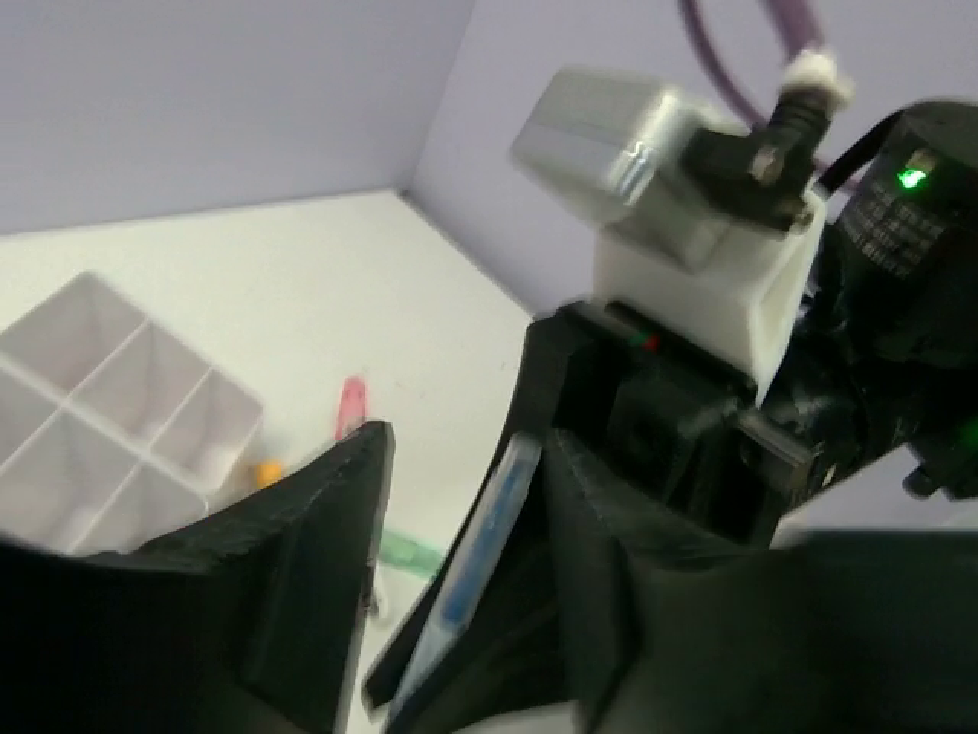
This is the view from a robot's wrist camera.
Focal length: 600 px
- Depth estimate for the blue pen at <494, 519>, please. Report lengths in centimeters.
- 15.7 centimeters
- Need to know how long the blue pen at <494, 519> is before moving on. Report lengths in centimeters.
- 6.8 centimeters
